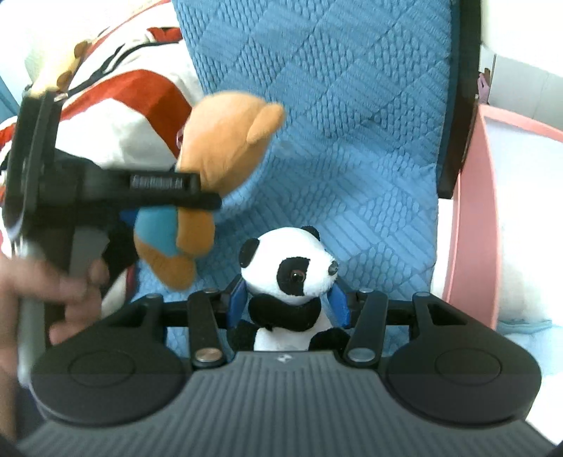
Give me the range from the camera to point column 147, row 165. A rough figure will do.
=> 14 in.
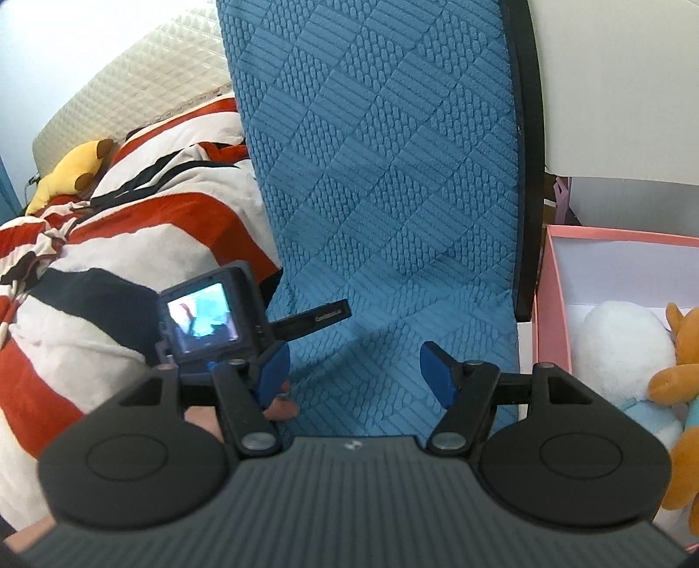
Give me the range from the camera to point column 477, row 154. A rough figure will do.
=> 13 in.
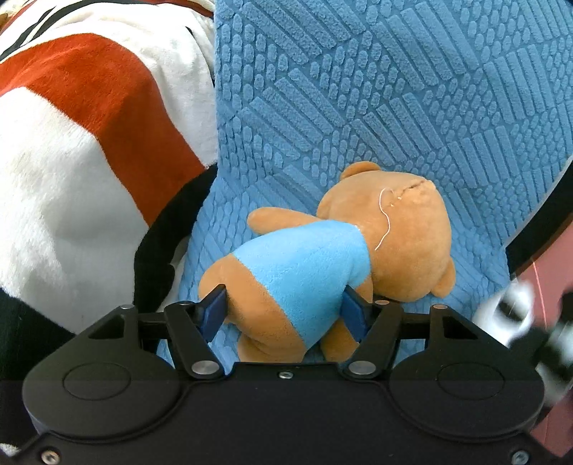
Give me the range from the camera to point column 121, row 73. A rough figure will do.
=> 6 in.
